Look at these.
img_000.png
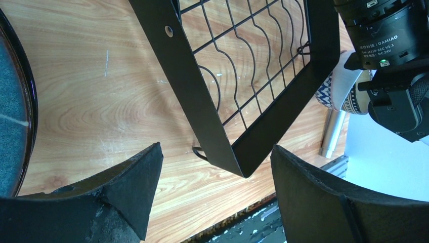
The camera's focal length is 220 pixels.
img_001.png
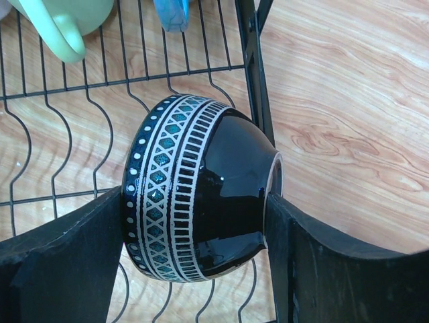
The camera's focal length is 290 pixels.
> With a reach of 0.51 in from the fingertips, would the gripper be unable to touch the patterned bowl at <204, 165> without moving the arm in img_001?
Yes.
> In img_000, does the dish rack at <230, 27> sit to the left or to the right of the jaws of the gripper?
Right.
